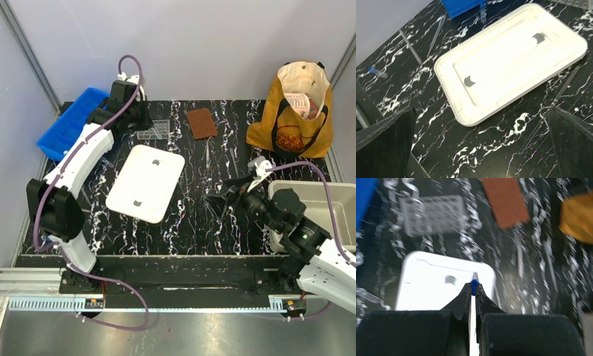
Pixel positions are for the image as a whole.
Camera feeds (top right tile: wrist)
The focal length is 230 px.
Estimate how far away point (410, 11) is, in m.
0.770
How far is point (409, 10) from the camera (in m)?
0.771
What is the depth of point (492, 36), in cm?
55.6
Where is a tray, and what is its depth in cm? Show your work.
Pixel: (512, 58)
Endpoints: (447, 98), (564, 24)
Apparent size = √((564 - 447)² + (98 - 24)²) = 138 px
Physical size ≈ 29.5 cm
Distance from the camera = focal length × physical size / apparent size = 230 × 29.5 / 138 = 49.2 cm
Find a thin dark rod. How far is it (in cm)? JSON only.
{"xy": [553, 102], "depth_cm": 41.0}
